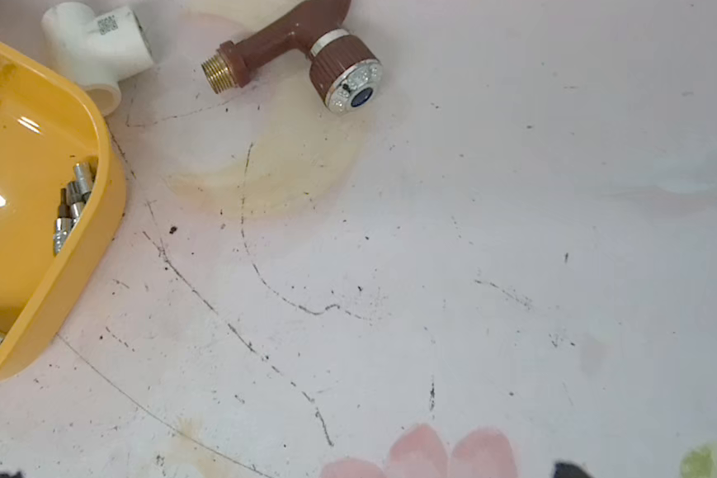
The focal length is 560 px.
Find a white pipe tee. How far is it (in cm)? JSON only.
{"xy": [100, 46], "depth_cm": 32.4}
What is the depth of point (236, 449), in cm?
29.3
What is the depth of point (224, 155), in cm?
33.9
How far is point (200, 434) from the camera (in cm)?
29.6
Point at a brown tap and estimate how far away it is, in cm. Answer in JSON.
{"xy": [306, 42], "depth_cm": 33.3}
